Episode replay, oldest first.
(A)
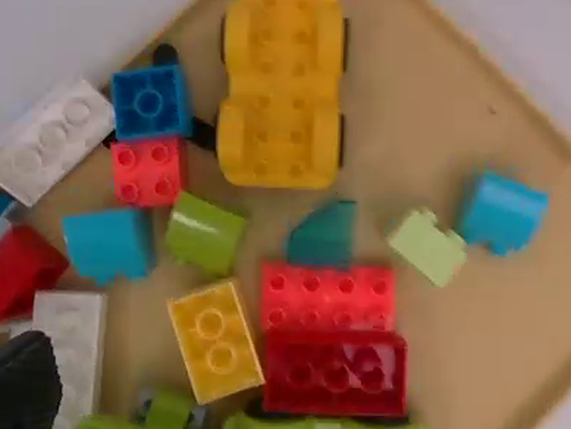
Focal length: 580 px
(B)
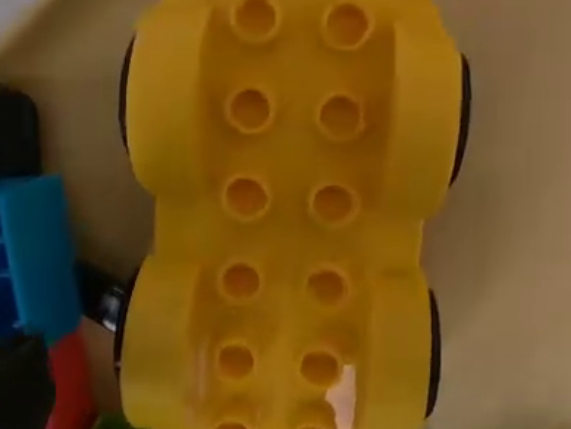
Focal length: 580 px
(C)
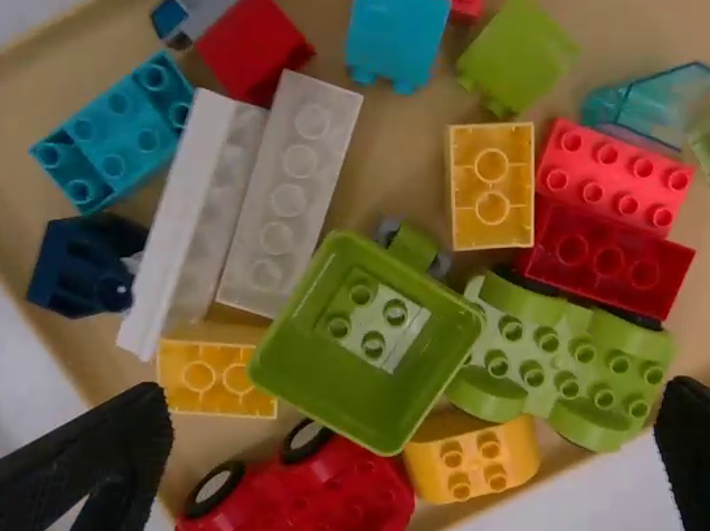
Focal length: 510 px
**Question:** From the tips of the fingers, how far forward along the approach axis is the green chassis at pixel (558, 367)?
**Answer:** about 4 inches

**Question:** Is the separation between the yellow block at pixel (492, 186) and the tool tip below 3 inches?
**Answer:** nope

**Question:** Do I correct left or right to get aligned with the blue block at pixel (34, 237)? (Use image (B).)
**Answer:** left

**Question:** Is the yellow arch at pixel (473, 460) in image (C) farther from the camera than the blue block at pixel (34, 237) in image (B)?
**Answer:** yep

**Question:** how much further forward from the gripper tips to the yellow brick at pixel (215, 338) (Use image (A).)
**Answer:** about 5 inches

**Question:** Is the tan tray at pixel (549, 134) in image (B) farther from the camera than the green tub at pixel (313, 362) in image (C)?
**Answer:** nope

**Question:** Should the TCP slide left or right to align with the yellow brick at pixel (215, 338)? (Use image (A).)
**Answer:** left

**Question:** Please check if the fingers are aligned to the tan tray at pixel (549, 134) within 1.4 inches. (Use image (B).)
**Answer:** nope

